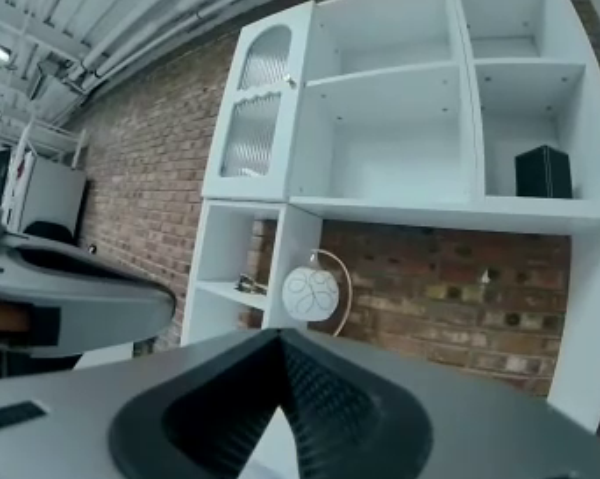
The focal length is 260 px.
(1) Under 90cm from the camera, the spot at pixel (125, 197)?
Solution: No
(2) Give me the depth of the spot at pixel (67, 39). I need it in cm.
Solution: 173.6cm
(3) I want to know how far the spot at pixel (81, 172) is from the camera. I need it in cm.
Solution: 195.9cm
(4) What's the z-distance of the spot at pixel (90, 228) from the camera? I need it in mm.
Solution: 1915mm
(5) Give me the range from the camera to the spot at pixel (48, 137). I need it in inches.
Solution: 88.7in
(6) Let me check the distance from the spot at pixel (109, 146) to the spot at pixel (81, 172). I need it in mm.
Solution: 388mm
